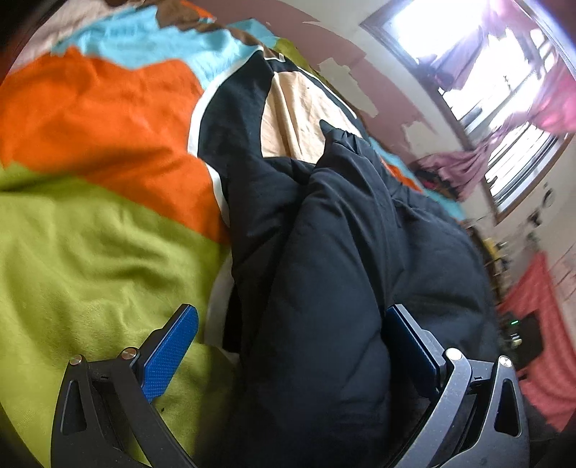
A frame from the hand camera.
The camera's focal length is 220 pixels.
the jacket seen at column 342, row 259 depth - 10.9 centimeters
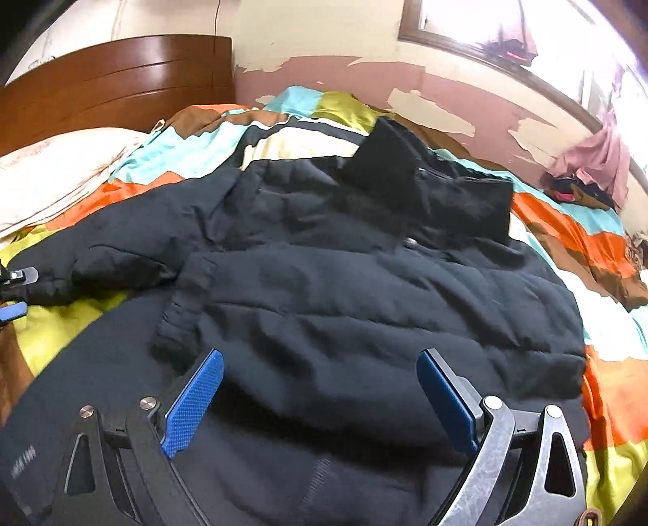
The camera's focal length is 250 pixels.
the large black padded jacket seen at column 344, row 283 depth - 16.9 centimeters
